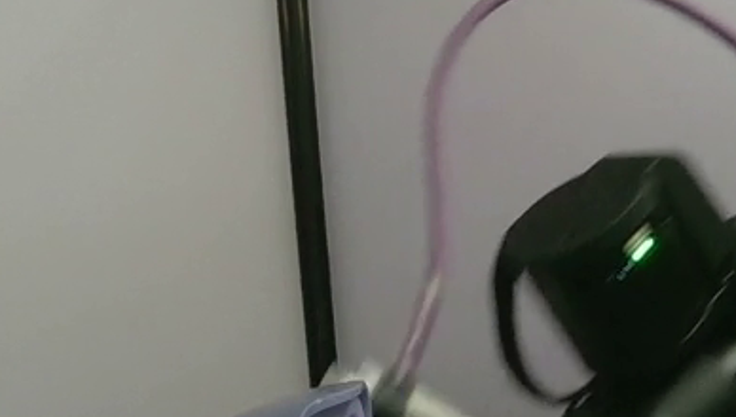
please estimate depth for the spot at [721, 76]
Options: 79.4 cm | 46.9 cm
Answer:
79.4 cm
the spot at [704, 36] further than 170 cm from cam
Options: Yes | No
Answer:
No
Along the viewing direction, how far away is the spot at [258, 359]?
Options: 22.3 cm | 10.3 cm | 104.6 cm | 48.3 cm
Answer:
104.6 cm
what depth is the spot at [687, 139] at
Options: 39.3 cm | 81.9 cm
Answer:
81.9 cm
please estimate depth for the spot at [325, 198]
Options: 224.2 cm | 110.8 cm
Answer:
110.8 cm
